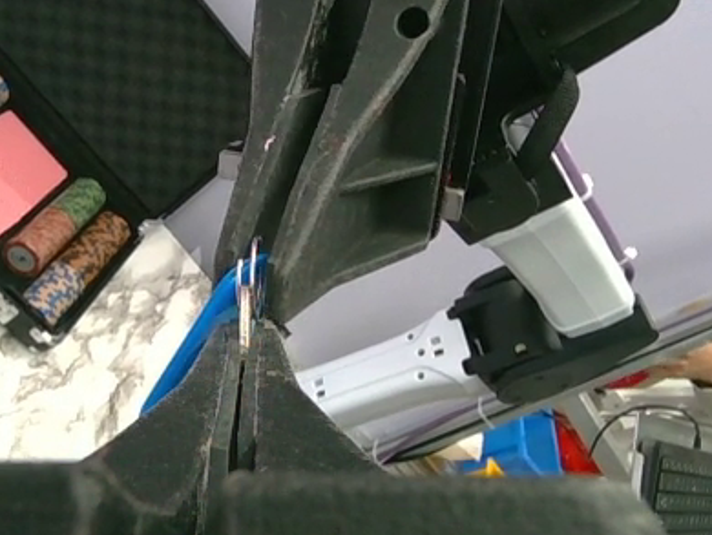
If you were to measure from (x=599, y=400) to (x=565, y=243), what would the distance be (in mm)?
558

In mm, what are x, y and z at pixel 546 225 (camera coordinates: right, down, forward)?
(103, -23, 403)

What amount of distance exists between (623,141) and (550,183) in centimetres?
46.0

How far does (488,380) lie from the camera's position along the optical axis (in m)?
0.56

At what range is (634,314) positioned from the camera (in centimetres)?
50.6

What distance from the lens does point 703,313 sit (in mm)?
809

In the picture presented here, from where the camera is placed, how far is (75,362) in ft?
2.19

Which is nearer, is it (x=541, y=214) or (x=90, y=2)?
(x=541, y=214)

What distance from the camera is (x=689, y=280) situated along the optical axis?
0.82 m

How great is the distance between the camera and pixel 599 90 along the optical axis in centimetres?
74.9

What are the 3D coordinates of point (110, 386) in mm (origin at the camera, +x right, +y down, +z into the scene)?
(-244, 118, 690)

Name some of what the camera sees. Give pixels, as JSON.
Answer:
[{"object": "blue key", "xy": [190, 346]}]

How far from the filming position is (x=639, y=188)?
78.7cm

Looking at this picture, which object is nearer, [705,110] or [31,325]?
[31,325]

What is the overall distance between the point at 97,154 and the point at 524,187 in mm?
574

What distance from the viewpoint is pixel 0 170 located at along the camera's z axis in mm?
659

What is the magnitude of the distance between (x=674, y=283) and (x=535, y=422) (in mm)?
504

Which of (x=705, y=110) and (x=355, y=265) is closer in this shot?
(x=355, y=265)
